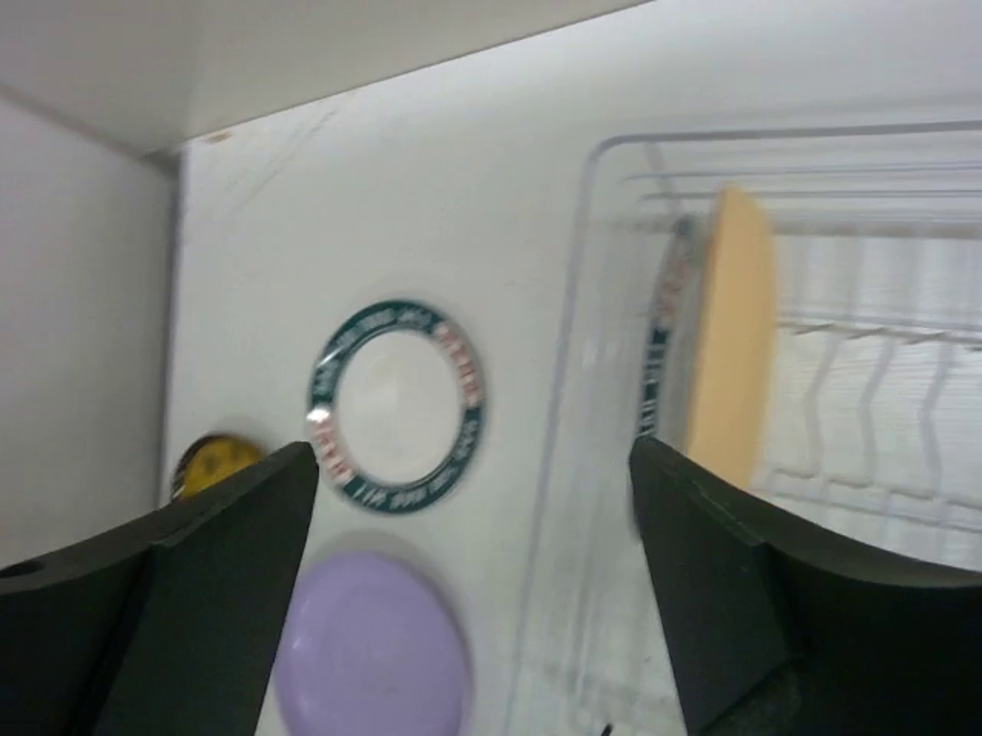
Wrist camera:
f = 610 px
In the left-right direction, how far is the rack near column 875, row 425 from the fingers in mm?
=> 240 mm right
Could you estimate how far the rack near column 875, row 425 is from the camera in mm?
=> about 369 mm
